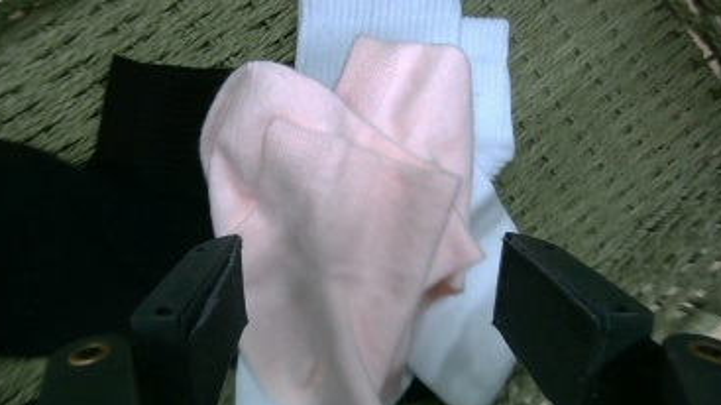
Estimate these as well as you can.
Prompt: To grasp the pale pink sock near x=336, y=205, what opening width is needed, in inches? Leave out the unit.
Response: 2.9

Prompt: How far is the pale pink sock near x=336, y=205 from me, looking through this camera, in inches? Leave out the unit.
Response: 5.0

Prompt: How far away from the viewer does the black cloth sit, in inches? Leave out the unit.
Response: 6.1

